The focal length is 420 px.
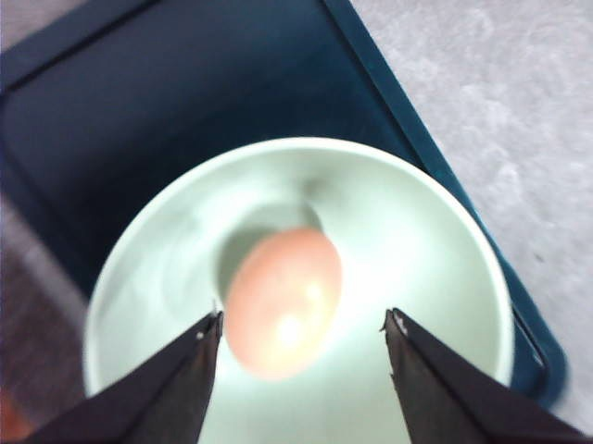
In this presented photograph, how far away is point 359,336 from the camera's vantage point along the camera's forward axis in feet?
0.62

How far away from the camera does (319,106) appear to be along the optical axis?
0.19 metres

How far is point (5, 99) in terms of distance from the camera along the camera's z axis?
17.0cm

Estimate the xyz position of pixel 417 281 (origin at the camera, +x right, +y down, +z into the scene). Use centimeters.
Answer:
(4.4, 2.5, 17.1)

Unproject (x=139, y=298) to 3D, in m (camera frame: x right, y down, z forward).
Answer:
(-0.056, 0.026, 0.141)

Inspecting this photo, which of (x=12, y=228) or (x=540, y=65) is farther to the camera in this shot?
(x=540, y=65)

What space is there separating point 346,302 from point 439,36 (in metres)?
0.13

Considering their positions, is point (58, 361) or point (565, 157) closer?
point (58, 361)

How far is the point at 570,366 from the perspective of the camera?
215mm

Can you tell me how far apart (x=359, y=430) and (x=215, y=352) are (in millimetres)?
88

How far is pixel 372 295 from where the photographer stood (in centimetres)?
18.6

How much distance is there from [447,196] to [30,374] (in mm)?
183

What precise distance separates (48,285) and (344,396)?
0.443ft

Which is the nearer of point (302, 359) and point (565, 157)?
point (302, 359)

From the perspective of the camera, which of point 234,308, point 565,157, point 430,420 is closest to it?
point 430,420

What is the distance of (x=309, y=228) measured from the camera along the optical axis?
183mm

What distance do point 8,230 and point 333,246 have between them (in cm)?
13.6

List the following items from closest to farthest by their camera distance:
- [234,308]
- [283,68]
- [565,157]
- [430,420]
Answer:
[430,420] < [234,308] < [283,68] < [565,157]

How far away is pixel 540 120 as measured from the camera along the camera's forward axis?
0.678 feet

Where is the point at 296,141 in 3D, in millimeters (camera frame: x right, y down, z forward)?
(-4, -25, 131)

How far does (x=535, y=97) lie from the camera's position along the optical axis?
20.6 centimetres

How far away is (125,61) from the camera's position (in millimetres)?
176

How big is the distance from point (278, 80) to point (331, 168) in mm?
59
